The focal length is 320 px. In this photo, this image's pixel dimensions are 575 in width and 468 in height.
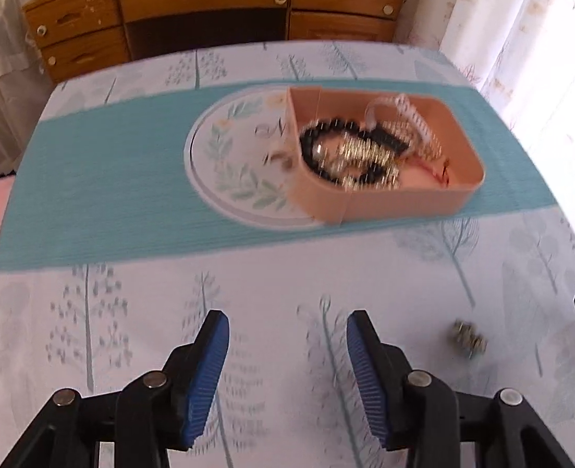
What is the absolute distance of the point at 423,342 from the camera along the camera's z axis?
0.22 metres

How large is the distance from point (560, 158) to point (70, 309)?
65.3 centimetres

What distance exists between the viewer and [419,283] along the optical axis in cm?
24.6

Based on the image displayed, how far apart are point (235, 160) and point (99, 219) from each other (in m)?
0.14

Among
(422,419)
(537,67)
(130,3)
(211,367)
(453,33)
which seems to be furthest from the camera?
(130,3)

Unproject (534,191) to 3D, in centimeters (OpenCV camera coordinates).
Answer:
(30.8, -5.2, 31.1)

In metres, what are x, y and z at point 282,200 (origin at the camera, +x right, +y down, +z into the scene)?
(-0.005, -0.030, 0.281)

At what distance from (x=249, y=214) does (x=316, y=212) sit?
0.06 meters

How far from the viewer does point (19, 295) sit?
0.22 meters

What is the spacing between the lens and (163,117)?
33.2cm

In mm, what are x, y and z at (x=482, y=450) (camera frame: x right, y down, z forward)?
(47, 52, 54)

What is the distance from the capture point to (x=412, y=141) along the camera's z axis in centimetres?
32.3

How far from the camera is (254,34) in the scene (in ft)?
2.71

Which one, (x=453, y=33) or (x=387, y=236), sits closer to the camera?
(x=387, y=236)

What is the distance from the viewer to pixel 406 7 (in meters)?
0.74

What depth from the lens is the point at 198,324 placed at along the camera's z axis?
222mm

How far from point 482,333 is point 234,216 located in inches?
9.24

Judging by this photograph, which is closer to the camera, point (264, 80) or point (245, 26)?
point (264, 80)

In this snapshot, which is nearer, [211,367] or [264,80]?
[211,367]

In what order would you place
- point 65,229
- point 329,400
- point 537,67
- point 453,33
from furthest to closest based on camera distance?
1. point 453,33
2. point 537,67
3. point 65,229
4. point 329,400

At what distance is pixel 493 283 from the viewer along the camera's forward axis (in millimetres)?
248

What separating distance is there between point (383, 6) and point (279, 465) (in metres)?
1.05

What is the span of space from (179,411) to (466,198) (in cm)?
27.7
